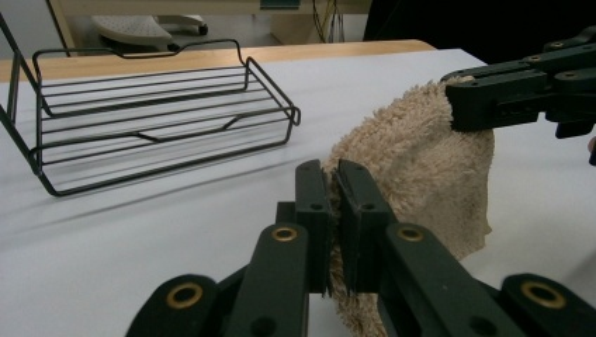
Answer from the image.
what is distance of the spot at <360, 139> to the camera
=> 12.9 centimetres.
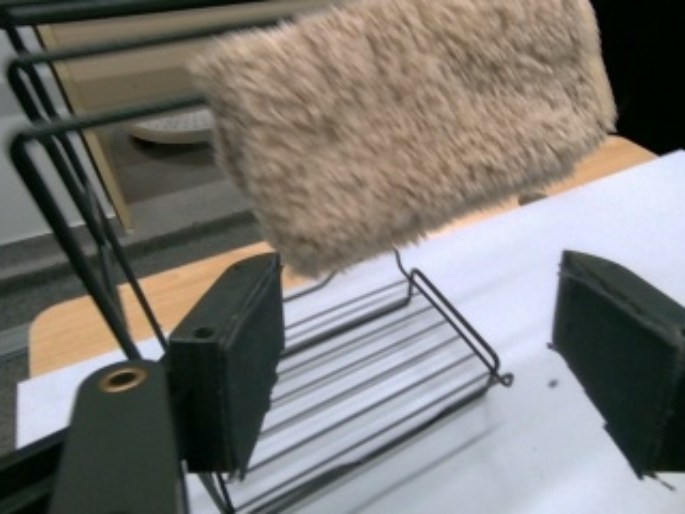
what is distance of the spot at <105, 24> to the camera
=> 112.1 centimetres.
